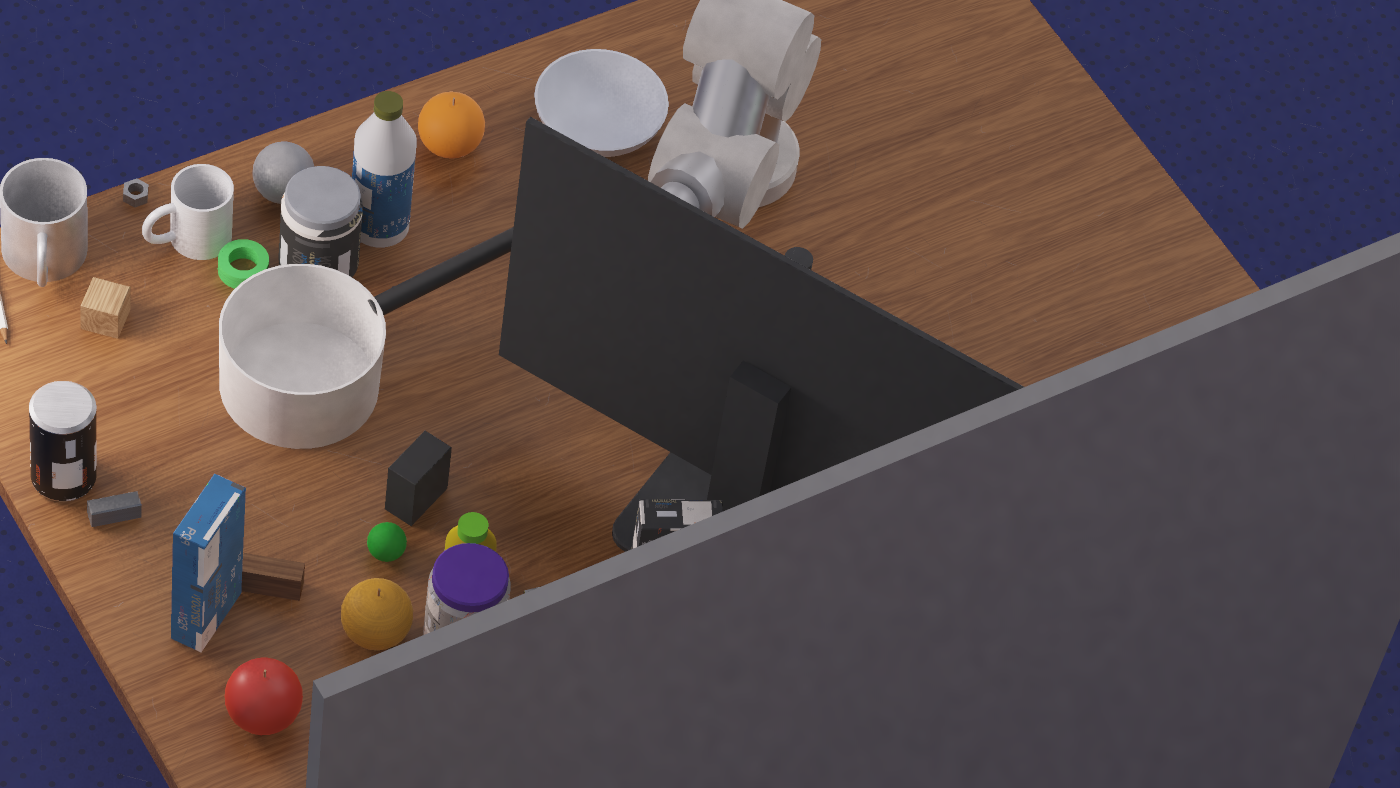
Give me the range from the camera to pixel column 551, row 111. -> approx. 4.72 meters
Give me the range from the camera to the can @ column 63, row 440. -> approx. 4.27 meters
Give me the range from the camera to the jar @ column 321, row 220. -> approx. 4.46 meters
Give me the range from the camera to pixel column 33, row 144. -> approx. 5.46 meters
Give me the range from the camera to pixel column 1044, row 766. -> approx. 4.50 meters
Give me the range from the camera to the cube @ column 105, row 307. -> approx. 4.46 meters
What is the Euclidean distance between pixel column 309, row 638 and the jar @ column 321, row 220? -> approx. 0.46 meters
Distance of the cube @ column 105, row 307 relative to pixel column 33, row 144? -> approx. 1.05 meters
